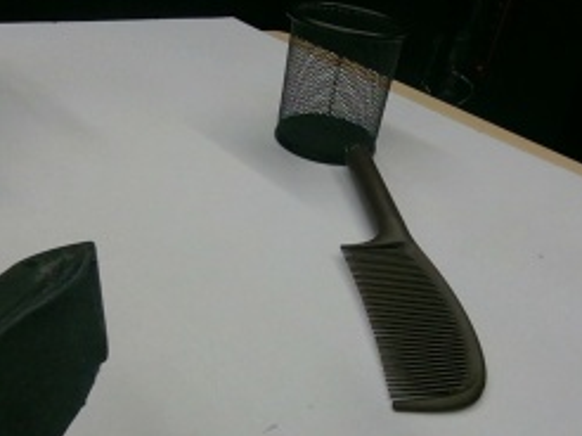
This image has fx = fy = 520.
Q: Suppose a robot must pull the comb, not push it, so it lines up with the image centre. Which side of the comb should the gripper hold, right or left?
A: left
Q: If one arm comes in from the left edge of the photo and another from the right, which arm is nearer to the comb, right or left?
A: right
